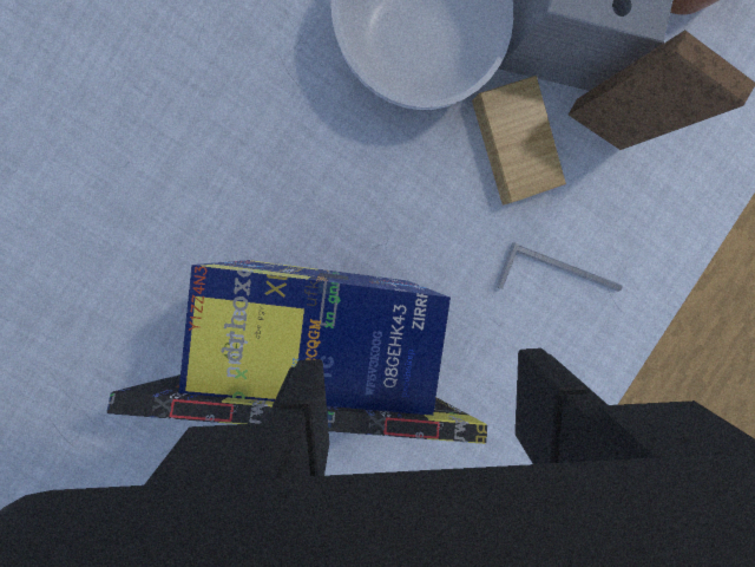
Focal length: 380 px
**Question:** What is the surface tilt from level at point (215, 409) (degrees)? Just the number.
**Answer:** 13

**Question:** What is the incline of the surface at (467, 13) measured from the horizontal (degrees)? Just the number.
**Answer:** 41

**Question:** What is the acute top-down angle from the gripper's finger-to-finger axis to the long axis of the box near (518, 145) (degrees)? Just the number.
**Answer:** 74

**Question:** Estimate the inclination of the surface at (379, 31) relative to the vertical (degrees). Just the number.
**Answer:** 90

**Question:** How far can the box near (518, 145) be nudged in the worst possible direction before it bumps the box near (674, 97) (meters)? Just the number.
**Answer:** 0.019

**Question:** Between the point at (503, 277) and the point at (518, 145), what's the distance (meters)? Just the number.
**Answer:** 0.075

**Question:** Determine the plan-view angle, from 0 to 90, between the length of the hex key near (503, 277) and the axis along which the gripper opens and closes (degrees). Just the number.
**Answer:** 23

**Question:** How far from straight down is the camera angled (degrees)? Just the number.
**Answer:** 8

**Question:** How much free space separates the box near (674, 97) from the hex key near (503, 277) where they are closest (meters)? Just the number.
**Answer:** 0.076

